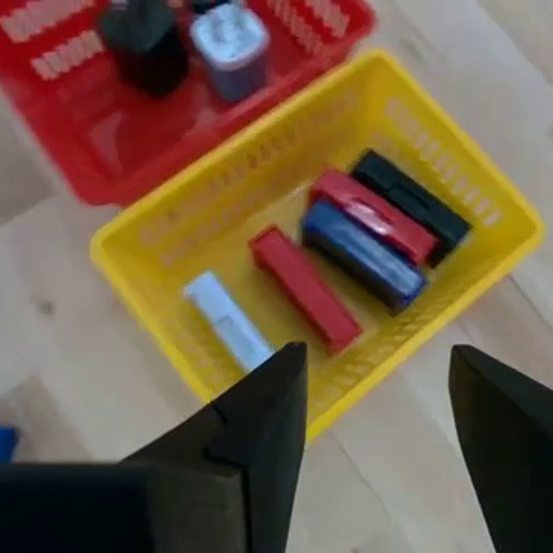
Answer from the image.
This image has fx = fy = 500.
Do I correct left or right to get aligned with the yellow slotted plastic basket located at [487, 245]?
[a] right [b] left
[a] right
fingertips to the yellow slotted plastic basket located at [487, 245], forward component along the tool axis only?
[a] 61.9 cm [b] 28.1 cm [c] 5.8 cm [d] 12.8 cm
[d] 12.8 cm
